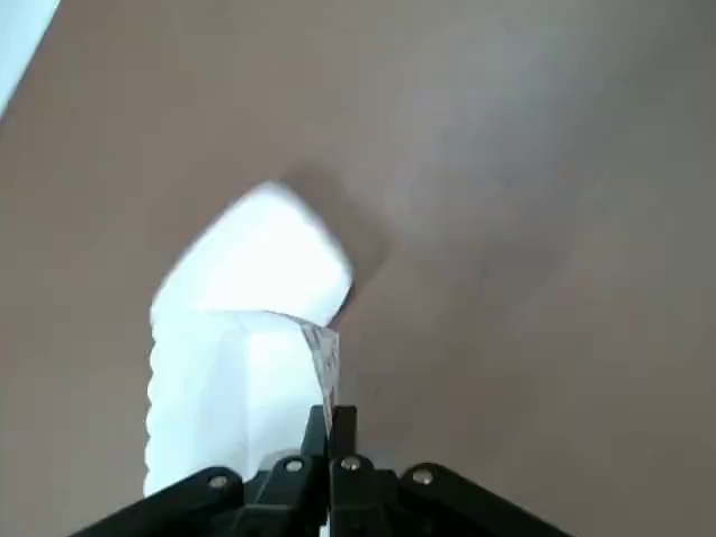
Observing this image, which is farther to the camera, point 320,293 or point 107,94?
point 107,94

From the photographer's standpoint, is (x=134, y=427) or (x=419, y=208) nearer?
(x=419, y=208)

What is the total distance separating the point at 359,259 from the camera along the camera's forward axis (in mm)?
344

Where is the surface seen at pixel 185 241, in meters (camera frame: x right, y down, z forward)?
(-0.146, -0.023, 0.370)

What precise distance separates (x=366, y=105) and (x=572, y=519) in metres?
0.36

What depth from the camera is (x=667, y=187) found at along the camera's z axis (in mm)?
298

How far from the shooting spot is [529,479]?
0.34m

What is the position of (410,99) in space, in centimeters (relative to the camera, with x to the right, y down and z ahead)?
(3.9, -12.5, 32.2)

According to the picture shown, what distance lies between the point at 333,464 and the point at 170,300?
0.925ft

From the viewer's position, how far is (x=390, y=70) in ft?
1.06

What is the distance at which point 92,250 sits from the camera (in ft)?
1.27

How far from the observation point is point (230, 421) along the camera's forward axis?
0.611 ft

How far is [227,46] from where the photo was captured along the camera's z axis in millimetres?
342

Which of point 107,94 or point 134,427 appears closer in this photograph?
point 107,94

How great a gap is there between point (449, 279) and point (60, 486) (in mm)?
427

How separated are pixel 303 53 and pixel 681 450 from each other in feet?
1.35

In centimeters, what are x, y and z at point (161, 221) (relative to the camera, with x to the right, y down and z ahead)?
(-16.7, -4.0, 37.1)

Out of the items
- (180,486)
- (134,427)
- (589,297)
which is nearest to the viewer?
(180,486)

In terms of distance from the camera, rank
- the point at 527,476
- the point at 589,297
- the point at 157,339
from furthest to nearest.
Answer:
the point at 527,476, the point at 589,297, the point at 157,339

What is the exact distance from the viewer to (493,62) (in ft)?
1.01

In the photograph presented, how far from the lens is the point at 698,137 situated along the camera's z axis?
29.1 centimetres

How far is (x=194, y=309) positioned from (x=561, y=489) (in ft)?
1.06

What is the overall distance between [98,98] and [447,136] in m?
0.29
